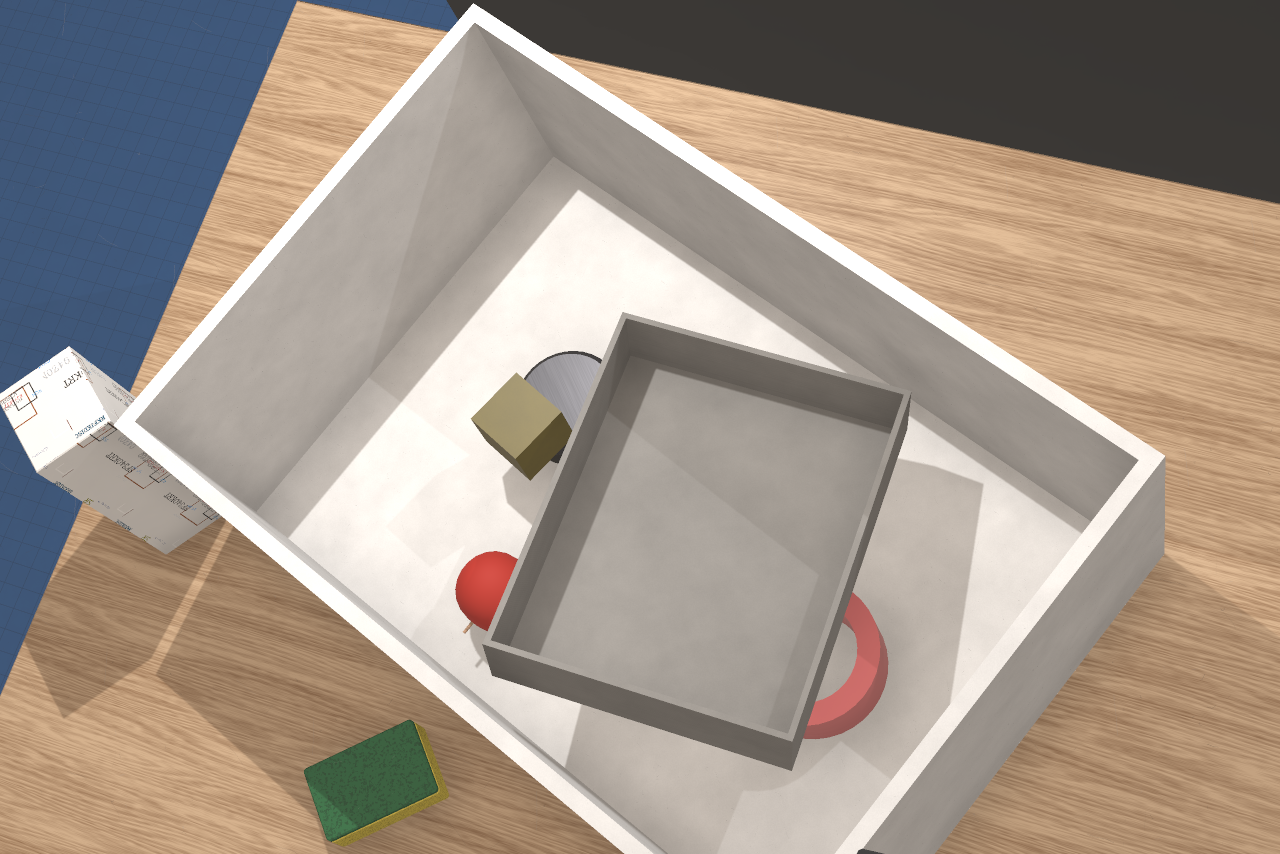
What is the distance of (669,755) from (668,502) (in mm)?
187

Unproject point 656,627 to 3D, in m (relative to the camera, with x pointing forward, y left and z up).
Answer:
(1.463, -0.012, -0.140)

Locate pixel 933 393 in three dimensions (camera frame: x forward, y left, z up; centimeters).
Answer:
(151.7, -21.3, 2.4)

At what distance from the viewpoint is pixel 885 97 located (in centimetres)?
199.7

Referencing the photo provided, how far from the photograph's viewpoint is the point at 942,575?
1.529m

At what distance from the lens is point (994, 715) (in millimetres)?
1347

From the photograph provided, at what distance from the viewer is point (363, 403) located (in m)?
1.685

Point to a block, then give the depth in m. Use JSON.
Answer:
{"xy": [523, 426], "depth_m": 1.551}

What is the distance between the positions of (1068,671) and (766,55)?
768 mm

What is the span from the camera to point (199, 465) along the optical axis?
1572 millimetres

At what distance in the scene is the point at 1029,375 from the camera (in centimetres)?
133.6

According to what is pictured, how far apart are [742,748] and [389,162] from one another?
0.500m

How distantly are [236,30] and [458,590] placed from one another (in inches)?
58.72

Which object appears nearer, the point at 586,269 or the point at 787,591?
the point at 787,591

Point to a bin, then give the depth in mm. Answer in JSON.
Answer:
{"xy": [701, 539], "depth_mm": 1494}

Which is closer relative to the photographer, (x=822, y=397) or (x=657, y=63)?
(x=822, y=397)

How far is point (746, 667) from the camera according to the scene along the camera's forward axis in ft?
4.740

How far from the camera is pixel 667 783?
1.524 meters

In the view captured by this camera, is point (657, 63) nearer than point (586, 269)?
No
